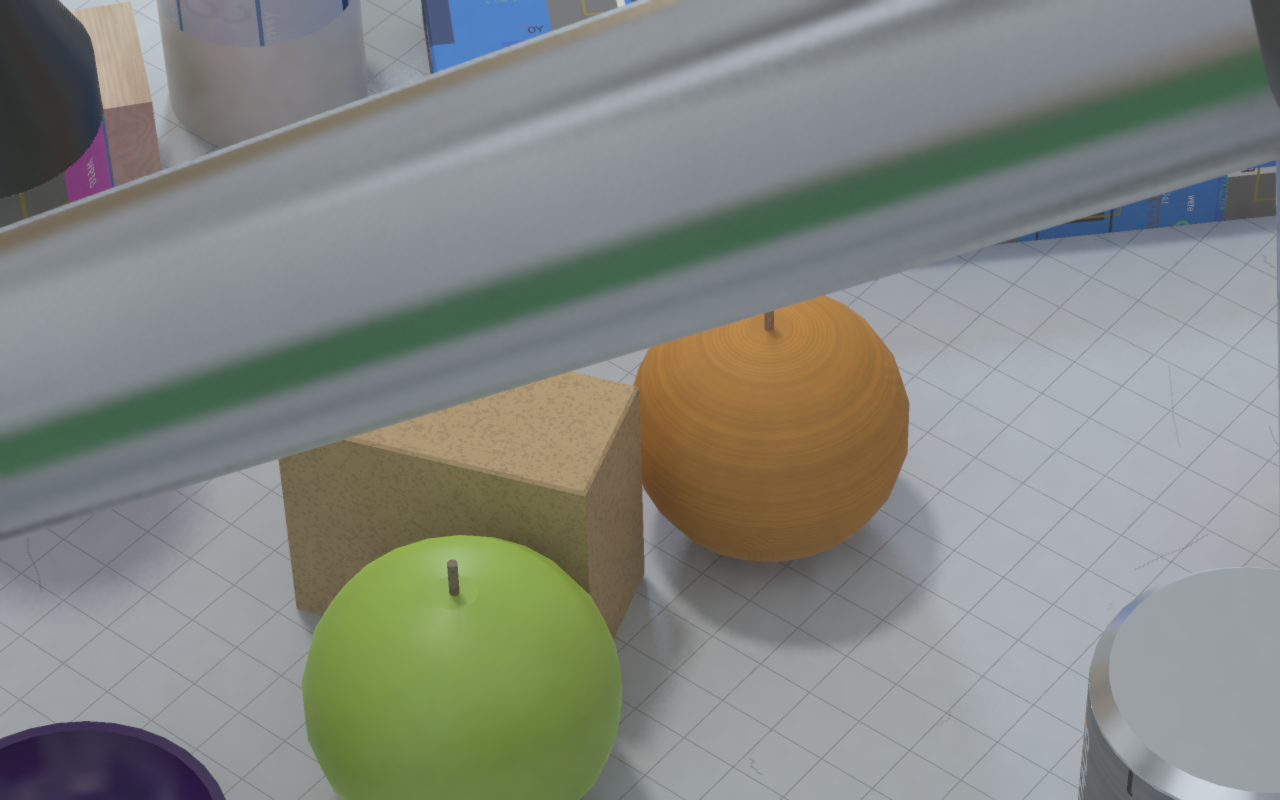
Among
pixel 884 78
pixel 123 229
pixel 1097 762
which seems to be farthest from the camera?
pixel 1097 762

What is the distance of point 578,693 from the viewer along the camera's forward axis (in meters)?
0.925

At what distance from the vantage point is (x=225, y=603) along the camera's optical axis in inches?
40.27

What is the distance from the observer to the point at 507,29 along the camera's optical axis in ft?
3.793

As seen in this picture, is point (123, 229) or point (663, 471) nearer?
point (123, 229)

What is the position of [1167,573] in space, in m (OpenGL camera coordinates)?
(0.139, -0.046, -1.024)

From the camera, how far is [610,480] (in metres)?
0.971

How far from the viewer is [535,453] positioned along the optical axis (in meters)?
0.961

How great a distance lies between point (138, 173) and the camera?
1.113 m

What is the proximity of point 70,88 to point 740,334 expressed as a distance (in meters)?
0.181

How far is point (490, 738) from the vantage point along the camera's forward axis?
91.4 cm

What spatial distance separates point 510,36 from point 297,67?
0.065 meters

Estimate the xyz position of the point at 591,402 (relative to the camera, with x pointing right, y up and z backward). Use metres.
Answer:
(-0.012, -0.001, -0.974)

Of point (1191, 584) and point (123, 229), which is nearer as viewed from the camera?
point (123, 229)

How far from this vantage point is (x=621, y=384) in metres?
0.978

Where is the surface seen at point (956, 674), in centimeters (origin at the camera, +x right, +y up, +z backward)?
(8.1, -7.1, -100.0)

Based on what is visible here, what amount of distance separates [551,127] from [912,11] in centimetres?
5.9

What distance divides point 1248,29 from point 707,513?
51.1 cm

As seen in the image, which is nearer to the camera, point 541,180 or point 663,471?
point 541,180

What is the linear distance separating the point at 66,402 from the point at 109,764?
38.4 cm

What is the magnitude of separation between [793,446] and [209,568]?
0.164 metres

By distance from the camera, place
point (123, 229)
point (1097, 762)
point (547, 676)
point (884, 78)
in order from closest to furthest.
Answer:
point (884, 78) → point (123, 229) → point (1097, 762) → point (547, 676)

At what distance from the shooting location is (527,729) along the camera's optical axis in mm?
916
